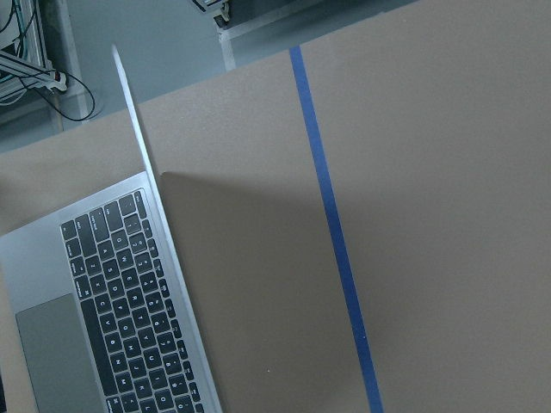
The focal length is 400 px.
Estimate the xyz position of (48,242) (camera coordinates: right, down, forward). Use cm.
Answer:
(-23.3, 3.5, 40.9)

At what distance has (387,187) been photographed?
1.042 ft

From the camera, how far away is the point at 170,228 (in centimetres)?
37.9

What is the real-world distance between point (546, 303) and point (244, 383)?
0.809ft

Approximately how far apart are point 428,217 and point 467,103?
0.295ft

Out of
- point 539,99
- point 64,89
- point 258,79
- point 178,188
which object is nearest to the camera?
point 539,99

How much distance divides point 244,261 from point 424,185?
16.3 cm

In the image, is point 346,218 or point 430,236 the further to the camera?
point 346,218

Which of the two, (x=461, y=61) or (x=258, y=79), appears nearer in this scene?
(x=461, y=61)

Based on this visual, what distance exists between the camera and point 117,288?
0.38 metres

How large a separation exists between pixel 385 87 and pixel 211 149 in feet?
0.53

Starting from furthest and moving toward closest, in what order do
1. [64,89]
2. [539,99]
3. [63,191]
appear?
1. [64,89]
2. [63,191]
3. [539,99]

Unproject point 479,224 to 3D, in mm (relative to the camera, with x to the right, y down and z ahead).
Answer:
(151, 12, 296)

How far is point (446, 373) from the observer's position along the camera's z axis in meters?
0.30

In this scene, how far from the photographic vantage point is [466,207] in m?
0.30

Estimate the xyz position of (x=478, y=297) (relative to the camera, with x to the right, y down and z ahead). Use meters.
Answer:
(0.150, 0.066, 0.296)

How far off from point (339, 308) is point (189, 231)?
0.15 m

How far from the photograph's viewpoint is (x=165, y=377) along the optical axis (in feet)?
1.19

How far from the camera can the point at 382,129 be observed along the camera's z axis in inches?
12.58

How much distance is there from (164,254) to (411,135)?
23.7 centimetres

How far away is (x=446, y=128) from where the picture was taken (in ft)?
1.00

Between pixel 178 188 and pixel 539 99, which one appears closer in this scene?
pixel 539 99

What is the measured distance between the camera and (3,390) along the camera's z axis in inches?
17.05
